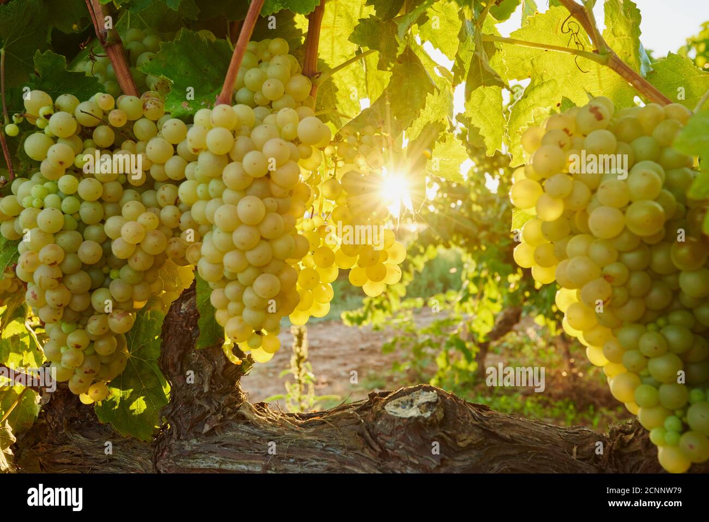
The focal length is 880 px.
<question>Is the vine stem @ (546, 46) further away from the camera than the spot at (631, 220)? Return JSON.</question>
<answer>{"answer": true}</answer>
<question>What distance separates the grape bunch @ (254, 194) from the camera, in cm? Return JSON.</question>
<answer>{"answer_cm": 52.3}</answer>
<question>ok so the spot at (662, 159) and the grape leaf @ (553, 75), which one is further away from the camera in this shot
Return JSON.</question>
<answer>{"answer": "grape leaf @ (553, 75)"}</answer>
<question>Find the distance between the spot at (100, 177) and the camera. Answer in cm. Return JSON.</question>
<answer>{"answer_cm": 56.9}</answer>
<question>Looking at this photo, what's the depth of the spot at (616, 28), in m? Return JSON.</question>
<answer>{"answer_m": 0.648}</answer>
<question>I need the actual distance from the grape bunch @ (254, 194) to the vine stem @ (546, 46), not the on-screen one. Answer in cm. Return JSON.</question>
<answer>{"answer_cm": 22.9}</answer>
